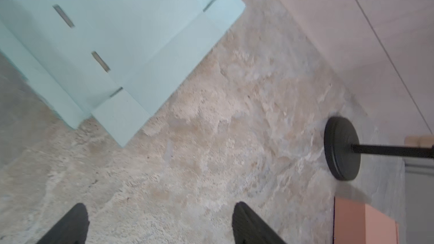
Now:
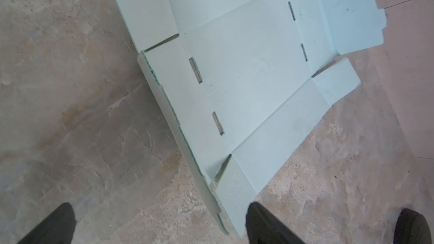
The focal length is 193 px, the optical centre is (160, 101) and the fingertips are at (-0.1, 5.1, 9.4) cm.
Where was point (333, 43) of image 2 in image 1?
out of view
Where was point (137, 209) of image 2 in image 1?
[23, 147]
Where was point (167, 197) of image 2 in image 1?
[56, 133]
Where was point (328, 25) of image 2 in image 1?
out of view
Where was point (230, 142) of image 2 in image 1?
[119, 76]
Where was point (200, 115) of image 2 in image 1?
[76, 56]
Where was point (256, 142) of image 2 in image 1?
[147, 72]
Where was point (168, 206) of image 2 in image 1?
[59, 140]
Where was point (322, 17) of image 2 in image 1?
out of view
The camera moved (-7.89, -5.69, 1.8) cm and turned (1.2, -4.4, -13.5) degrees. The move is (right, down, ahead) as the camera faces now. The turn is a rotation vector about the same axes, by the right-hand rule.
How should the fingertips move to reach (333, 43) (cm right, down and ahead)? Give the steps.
In image 1: out of view, so can't triangulate
Estimated depth ≈ 22.6 cm
Right of the camera ≈ 20.4 cm
Down from the camera ≈ -6.4 cm
From the fingertips = (right, down, depth) - fingertips = (20.4, -6.4, 22.6) - (-0.1, 5.1, 9.4) = (20.5, -11.5, 13.2) cm
Between the fingers? no
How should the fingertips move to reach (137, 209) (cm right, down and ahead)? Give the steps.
In image 1: (23, 147)
Lens distortion: small
Corrected for the turn = (23, 147) rotated by (-1.2, 4.4, 13.5) degrees = (37, 119)
Parallax in x = 37 - 137 = -100 px
Pixels from centre = 37 - 160 = -123 px
Depth = (focal length × move right - pixels from centre × move ahead) / parallax = (193 × (-7.89) - (-123) × 1.8) / (-100) = (-1522.77 - (-221.4)) / (-100) = -1301.37 / (-100) = 13.0 cm
Right of the camera ≈ -1.5 cm
Down from the camera ≈ 6.8 cm
From the fingertips = (right, down, depth) - fingertips = (-1.5, 6.8, 13.0) - (-0.1, 5.1, 9.4) = (-1.4, 1.7, 3.6) cm
Between the fingers? no
